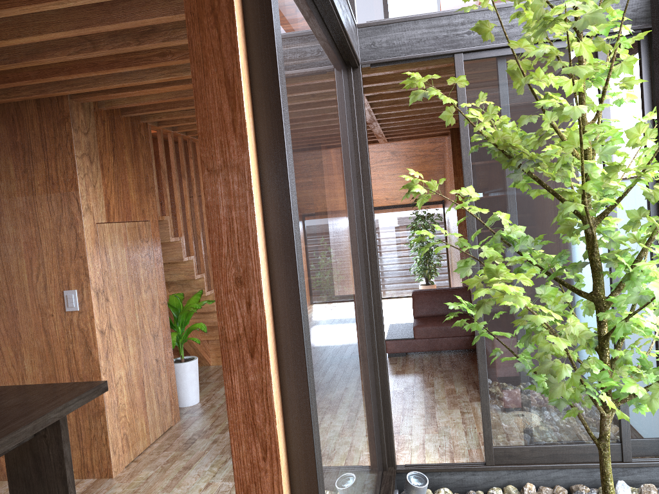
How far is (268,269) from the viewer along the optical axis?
1.17 metres

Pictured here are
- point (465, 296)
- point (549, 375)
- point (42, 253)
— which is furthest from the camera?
point (465, 296)

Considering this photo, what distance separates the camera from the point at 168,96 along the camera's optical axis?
3.59 meters

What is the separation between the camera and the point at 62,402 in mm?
2672

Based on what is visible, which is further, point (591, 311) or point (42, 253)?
point (42, 253)

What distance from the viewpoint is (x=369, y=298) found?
10.3 ft

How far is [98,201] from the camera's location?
11.7ft

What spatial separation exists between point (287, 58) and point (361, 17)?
67.8 inches

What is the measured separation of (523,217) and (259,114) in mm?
2248

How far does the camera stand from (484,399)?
3.15 m

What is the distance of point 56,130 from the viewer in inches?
133

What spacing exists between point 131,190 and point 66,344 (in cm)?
114

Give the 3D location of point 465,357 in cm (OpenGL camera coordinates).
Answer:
(122, -103, -550)

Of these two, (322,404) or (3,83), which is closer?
(322,404)

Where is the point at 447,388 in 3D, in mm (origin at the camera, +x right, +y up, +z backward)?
(880, -1117, -4618)

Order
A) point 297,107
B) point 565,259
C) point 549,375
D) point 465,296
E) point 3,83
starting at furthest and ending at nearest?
point 465,296 → point 3,83 → point 565,259 → point 549,375 → point 297,107

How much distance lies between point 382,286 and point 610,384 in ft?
25.2

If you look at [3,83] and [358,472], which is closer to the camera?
[358,472]

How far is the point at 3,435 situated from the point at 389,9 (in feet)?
8.97

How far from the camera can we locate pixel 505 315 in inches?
123

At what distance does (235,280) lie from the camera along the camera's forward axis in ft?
3.68

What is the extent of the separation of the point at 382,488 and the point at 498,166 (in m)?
1.82

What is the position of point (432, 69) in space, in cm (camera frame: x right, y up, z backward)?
(60, 115, -362)
